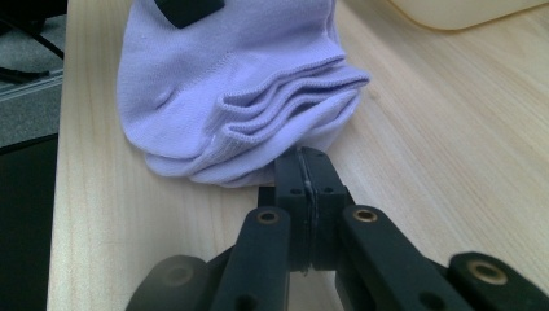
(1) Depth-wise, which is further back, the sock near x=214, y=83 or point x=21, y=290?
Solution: point x=21, y=290
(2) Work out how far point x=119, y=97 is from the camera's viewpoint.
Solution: ~11.7 cm
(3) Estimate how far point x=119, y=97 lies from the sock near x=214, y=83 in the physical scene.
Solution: ~4.1 cm
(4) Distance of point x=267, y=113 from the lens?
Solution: ~9.2 cm
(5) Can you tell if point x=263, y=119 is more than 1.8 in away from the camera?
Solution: yes
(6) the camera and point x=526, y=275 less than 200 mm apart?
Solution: yes
